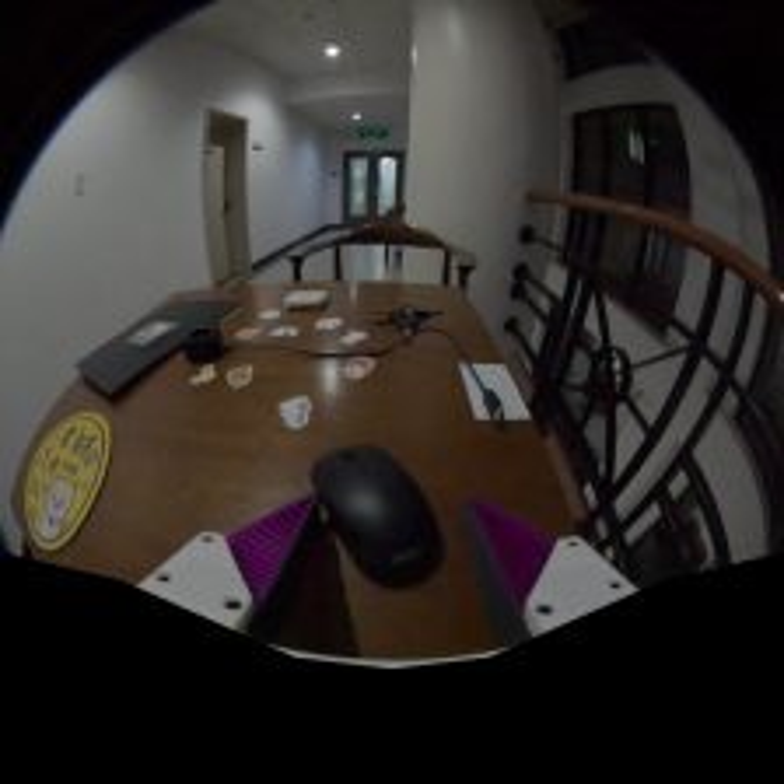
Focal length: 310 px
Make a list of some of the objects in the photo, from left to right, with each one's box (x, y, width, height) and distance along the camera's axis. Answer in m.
white paper card: [126, 322, 52, 24], 0.406 m
small black box: [182, 329, 42, 35], 0.338 m
white paper sticker: [189, 364, 28, 21], 0.331 m
white paper sticker: [228, 364, 24, 24], 0.327 m
white paper sticker: [276, 396, 36, 34], 0.280 m
white box: [284, 290, 45, 22], 0.481 m
wooden chair: [290, 206, 186, 84], 1.151 m
black computer mouse: [312, 444, 132, 144], 0.165 m
white paper sticker: [343, 357, 31, 25], 0.345 m
white paper card: [458, 364, 74, 56], 0.339 m

